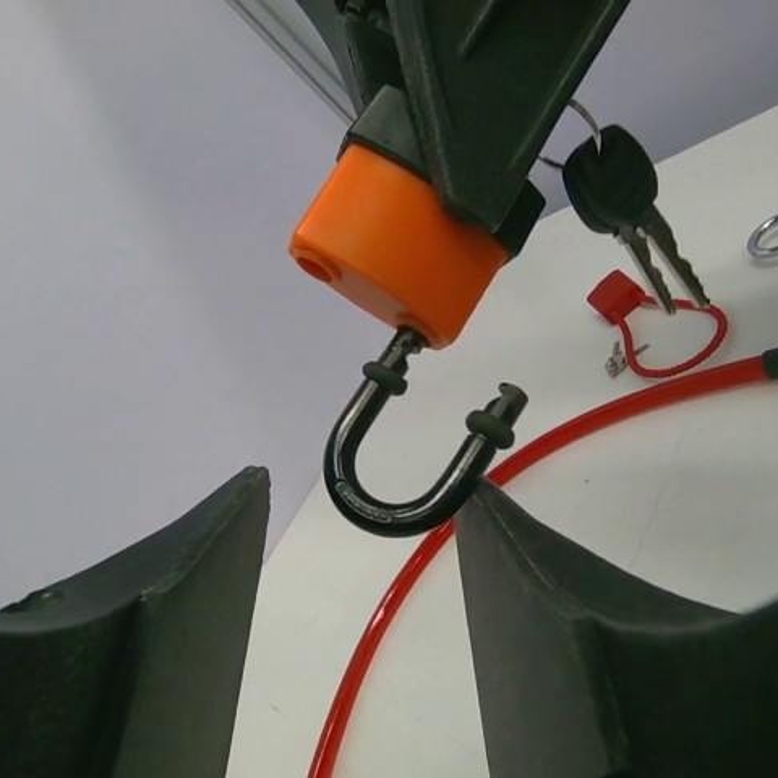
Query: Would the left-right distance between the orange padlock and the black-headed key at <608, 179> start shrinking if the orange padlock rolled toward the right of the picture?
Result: Yes
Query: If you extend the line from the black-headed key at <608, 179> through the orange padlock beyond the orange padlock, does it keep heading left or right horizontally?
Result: Left
